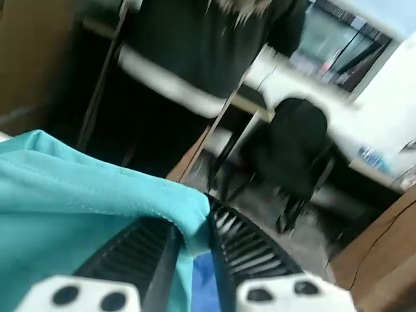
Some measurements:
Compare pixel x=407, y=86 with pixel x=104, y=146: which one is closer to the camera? Pixel x=104, y=146
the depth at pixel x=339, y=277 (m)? 1.71 m
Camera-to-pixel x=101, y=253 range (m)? 0.09 m
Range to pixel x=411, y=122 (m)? 2.06 m
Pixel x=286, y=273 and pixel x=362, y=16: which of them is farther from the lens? Pixel x=362, y=16
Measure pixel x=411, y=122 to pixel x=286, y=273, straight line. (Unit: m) 2.44 m
